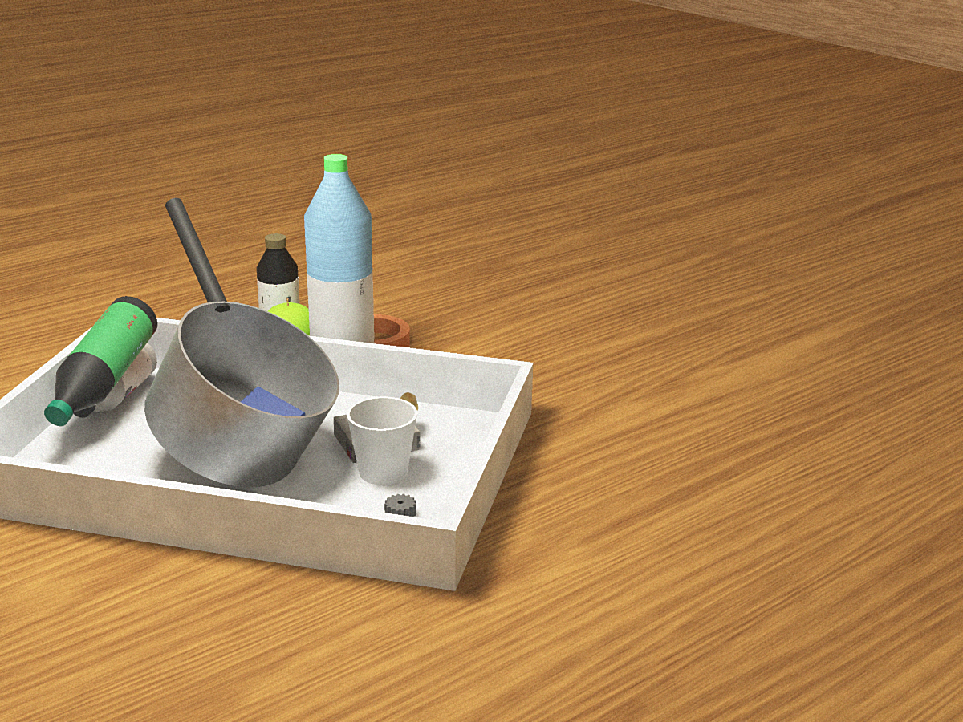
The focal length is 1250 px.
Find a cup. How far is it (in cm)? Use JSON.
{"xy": [382, 446], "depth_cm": 144.4}
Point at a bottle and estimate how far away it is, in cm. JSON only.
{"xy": [101, 358], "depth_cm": 152.6}
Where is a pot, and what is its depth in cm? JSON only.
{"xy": [236, 368], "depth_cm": 156.6}
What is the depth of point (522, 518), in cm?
142.4
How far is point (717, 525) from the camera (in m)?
1.417
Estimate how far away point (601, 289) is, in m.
2.034
